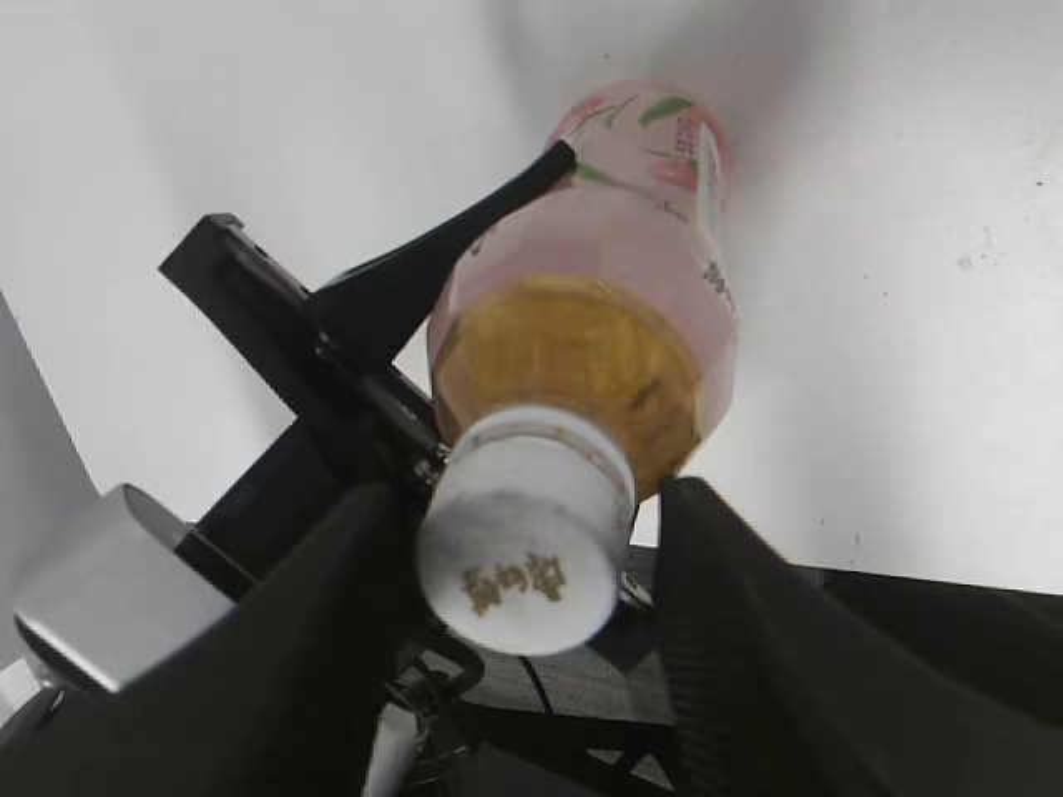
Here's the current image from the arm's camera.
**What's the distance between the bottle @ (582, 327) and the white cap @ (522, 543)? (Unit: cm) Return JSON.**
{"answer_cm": 4}

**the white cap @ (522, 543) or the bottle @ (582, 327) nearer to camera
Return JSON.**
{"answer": "white cap"}

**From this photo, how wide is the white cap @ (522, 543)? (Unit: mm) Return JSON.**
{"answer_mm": 26}

